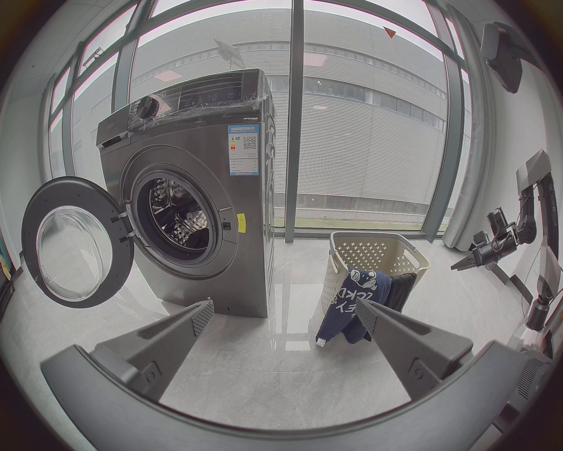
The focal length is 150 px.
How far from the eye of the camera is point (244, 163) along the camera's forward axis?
0.31 metres

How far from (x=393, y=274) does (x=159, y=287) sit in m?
1.10

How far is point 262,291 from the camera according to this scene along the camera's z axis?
0.51 metres

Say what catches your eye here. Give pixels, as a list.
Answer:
- straight window frames (293, 117)

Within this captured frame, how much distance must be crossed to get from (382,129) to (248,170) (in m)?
1.19

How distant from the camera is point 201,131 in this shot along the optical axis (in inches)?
11.01

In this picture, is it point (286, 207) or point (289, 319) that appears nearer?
point (289, 319)

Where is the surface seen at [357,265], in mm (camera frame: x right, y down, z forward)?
(378, 201, 693)

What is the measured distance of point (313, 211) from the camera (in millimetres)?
1222

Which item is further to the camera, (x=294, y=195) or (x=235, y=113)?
(x=294, y=195)

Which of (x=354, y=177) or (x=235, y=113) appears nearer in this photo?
(x=235, y=113)

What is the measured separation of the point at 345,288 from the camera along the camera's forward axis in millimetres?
405

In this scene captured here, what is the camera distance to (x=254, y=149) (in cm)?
29.9

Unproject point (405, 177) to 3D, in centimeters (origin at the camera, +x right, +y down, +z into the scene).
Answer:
(107.5, -41.5, 106.5)

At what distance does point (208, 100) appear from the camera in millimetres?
243

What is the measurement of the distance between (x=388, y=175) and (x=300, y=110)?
869 mm

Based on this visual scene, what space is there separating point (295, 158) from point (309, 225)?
23.20 inches

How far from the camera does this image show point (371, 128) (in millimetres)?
909
